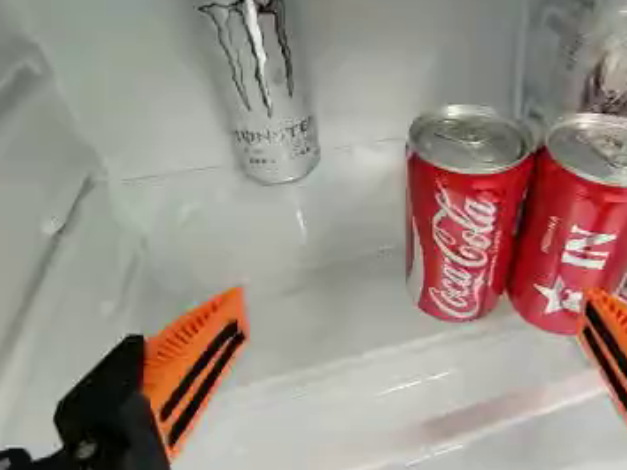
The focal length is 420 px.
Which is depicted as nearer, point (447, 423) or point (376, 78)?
point (447, 423)

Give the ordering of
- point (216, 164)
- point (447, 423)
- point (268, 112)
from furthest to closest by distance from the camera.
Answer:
point (216, 164) > point (268, 112) > point (447, 423)

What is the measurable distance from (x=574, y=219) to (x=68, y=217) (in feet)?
1.07

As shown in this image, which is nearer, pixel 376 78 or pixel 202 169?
pixel 376 78

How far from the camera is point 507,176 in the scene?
160mm

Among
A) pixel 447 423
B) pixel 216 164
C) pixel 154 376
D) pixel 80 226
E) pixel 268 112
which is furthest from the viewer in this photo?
pixel 216 164

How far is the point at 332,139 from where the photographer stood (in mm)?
376

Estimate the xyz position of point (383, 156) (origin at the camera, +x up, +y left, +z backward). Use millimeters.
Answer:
(72, -65, -384)

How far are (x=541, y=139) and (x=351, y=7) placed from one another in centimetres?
20.5

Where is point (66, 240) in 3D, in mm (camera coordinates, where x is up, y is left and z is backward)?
(-2, 160, -325)

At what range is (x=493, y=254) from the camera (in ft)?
0.61

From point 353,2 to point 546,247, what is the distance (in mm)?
237

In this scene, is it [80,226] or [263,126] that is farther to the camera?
[80,226]

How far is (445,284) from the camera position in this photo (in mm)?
205

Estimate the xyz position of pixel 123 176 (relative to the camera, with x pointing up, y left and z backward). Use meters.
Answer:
(0.050, 0.152, -0.389)

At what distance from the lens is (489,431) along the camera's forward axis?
184 millimetres

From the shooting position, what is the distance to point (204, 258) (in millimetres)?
430

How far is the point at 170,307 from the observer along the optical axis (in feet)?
1.43

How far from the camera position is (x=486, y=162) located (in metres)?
0.16

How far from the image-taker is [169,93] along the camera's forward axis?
34.8 cm

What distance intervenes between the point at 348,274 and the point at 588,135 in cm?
27.7

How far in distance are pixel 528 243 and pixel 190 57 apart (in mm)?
275

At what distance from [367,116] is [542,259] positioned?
0.23 metres
